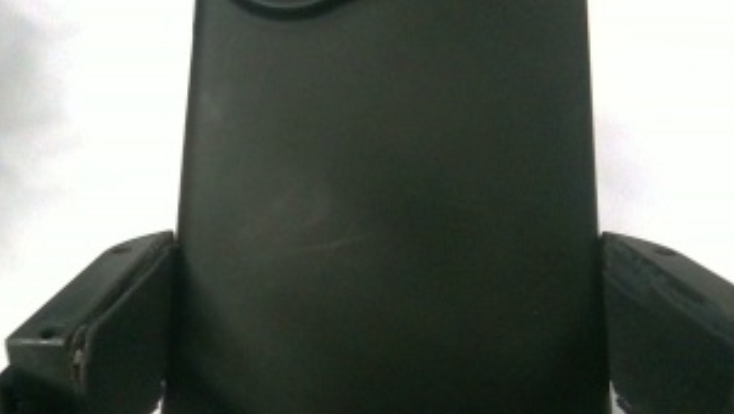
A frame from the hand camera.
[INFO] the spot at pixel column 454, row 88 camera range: 0.093 meters
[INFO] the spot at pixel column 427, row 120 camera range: 0.092 meters
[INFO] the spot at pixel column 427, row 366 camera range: 0.083 meters
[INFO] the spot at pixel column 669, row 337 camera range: 0.074 meters
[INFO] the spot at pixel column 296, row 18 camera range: 0.093 meters
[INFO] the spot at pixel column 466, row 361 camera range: 0.084 meters
